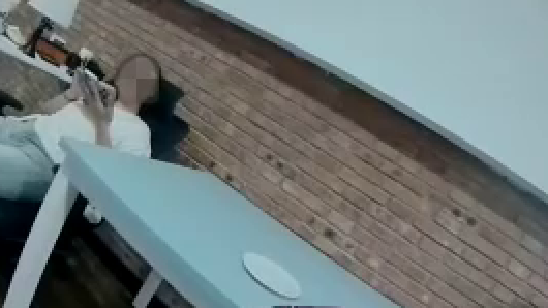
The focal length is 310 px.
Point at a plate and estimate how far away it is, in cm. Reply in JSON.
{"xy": [271, 273], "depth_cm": 68.6}
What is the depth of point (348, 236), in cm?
123.1
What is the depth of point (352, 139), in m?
1.299
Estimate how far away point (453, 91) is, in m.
1.104
